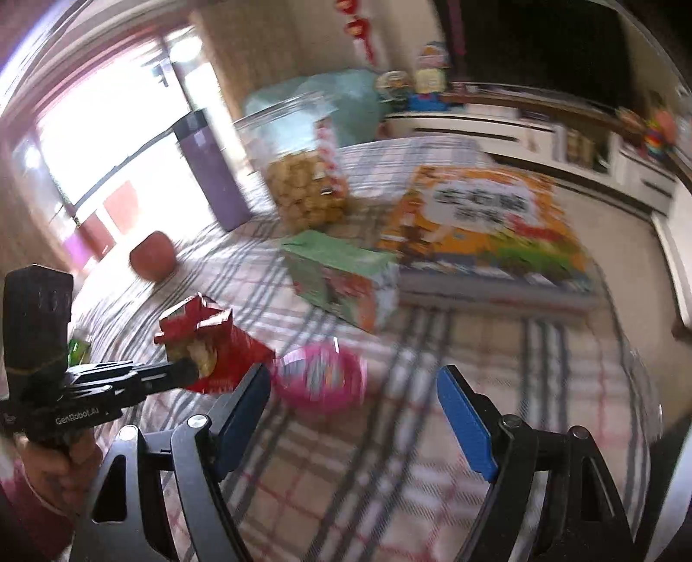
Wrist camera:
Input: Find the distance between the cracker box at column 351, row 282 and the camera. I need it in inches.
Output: 6.3 in from the camera.
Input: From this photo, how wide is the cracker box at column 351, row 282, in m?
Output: That'd be about 0.049 m.
